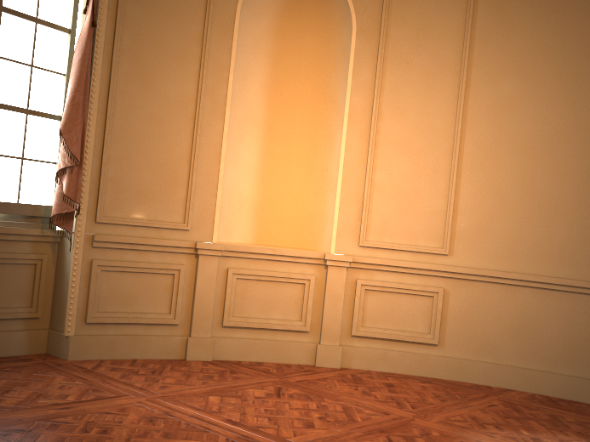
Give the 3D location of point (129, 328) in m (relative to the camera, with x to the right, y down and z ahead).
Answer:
(-1.20, 0.78, 5.55)

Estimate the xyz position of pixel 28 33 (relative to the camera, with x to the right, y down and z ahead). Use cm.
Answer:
(-178, -126, 515)

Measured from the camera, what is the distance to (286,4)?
6259 millimetres

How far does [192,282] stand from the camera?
5.74 meters

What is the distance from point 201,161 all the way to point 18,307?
164 centimetres

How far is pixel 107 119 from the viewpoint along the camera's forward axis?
17.6ft

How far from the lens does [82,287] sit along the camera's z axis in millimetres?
5353

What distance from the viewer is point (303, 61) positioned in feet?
20.8

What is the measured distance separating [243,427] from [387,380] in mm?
1854

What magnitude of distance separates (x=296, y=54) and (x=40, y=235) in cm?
253

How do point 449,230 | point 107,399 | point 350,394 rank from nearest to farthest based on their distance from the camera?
point 107,399 < point 350,394 < point 449,230

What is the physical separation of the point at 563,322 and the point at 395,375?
1.33 m

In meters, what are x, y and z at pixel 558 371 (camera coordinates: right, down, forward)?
(1.97, 1.13, 5.57)

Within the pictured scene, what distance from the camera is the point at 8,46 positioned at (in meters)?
5.03

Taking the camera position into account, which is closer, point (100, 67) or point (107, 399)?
point (107, 399)

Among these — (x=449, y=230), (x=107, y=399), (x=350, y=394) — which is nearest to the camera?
(x=107, y=399)

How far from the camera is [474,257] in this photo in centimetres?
583

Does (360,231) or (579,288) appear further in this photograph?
(360,231)

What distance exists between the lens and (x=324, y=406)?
465 centimetres

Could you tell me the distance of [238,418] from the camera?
13.8 feet

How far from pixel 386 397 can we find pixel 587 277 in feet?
5.85

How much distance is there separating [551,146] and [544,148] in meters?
0.05
